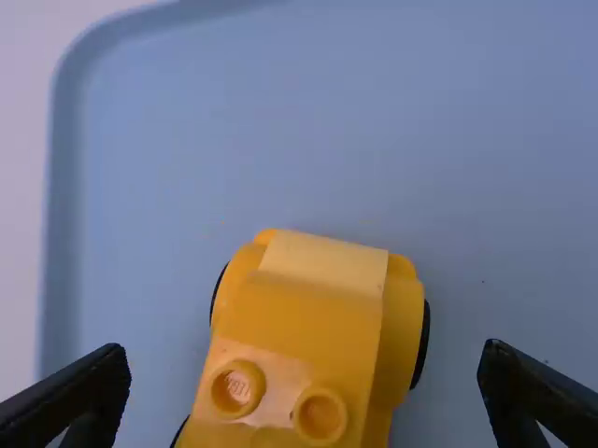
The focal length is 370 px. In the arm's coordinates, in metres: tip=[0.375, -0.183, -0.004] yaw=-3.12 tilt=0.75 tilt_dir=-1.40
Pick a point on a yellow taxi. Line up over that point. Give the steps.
Yellow taxi: at (308, 318)
Spot straight below the gripper: (302, 362)
Offset right in the image ≈ 0.003 m
Offset up in the image ≈ 0.011 m
Image right, in the arm's axes = (cos(yaw), sin(yaw)) = (cos(-3.12), sin(-3.12)) = (-1.000, -0.022)
Image up, in the arm's axes = (-sin(yaw), cos(yaw)) = (0.022, -1.000)
Move = offset right × image right + offset up × image up = 0.003 × (-1.000, -0.022) + 0.011 × (0.022, -1.000) = (-0.003, -0.011) m
Target = tip + move = (0.375, -0.183) + (-0.003, -0.011) = (0.372, -0.194) m
Length of the move = √((-0.003)² + (-0.011)²) = 0.011 m
Lined up to begin with (within 0.02 m)? 0.011 < 0.02, so yes
